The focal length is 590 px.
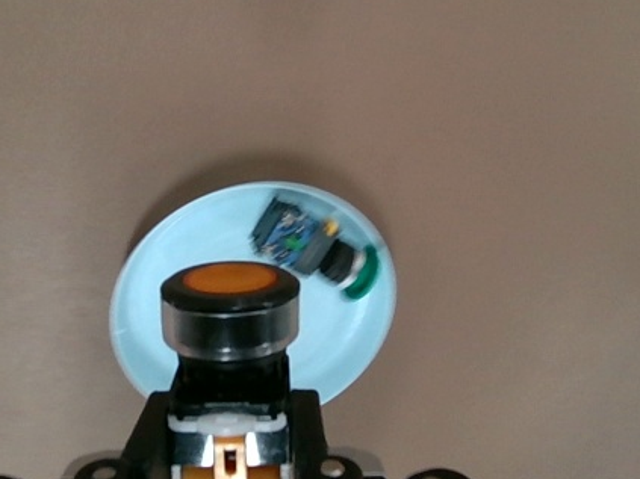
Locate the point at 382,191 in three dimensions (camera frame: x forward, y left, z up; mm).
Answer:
(389, -40, 32)

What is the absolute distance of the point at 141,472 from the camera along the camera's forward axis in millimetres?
123

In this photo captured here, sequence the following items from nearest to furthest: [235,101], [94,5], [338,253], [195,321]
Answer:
1. [195,321]
2. [94,5]
3. [235,101]
4. [338,253]

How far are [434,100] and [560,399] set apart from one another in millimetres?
298

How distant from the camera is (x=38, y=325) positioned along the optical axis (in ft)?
1.202

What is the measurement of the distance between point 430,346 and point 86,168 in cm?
28.2

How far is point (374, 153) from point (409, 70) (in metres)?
0.055

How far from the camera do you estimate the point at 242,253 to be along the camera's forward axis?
37.8cm

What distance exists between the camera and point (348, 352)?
1.414 feet

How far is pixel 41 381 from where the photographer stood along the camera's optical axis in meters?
0.385

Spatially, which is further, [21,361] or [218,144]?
[21,361]

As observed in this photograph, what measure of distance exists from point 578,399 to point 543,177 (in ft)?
0.722

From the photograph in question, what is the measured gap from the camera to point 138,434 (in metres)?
0.137

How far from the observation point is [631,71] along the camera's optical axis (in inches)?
15.68

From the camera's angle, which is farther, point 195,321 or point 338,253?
point 338,253

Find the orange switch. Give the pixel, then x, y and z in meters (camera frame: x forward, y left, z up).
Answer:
[229, 318], at (0.134, 0.021, -0.018)

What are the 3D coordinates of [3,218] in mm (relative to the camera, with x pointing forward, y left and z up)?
(330, 186, 12)

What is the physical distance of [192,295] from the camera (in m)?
0.139
